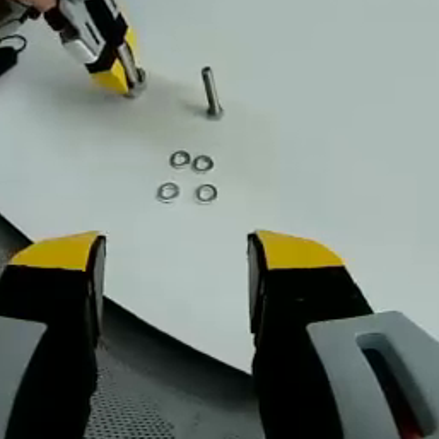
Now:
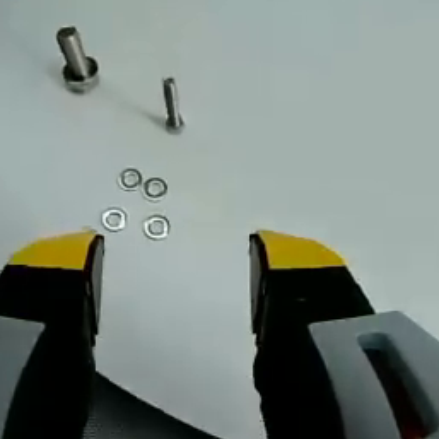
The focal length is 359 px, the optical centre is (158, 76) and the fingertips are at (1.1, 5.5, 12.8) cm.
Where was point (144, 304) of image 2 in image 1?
[198, 263]
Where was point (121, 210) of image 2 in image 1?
[173, 184]
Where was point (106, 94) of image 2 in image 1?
[153, 96]
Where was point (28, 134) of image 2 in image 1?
[87, 135]
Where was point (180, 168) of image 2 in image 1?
[222, 145]
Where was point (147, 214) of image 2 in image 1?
[197, 185]
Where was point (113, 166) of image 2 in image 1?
[164, 151]
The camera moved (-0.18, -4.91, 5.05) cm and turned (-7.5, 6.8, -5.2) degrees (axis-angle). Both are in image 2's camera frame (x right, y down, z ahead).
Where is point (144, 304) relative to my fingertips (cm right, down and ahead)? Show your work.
In image 1: (198, 263)
Lens distortion: too large to triangulate
Depth ≈ 20.9 cm
Right of the camera ≈ -1.0 cm
Down from the camera ≈ 15.6 cm
Offset = (right, down, depth) - fingertips = (-1.0, 15.6, 20.9) - (1.1, 5.5, 12.8) = (-2.1, 10.1, 8.1) cm
Between the fingers? no
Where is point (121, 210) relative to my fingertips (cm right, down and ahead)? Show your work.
In image 1: (173, 184)
Lens distortion: small
With the camera's turn undone = (173, 184) rotated by (7.5, -6.8, 5.2) degrees = (123, 134)
Parallax in y = 134 - 210 = -76 px
Pixels from centre = 134 - 76 = 58 px
Depth = (focal length * move down - pixels from centre * move ahead) / parallax = (359 * (-4.91) - 58 * 5.05) / (-76) = (-1762.69 - 292.9) / (-76) = -2055.59 / (-76) = 27.0 cm
Right of the camera ≈ -2.9 cm
Down from the camera ≈ 10.6 cm
Offset = (right, down, depth) - fingertips = (-2.9, 10.6, 27.0) - (1.1, 5.5, 12.8) = (-4.0, 5.1, 14.2) cm
Between the fingers? no
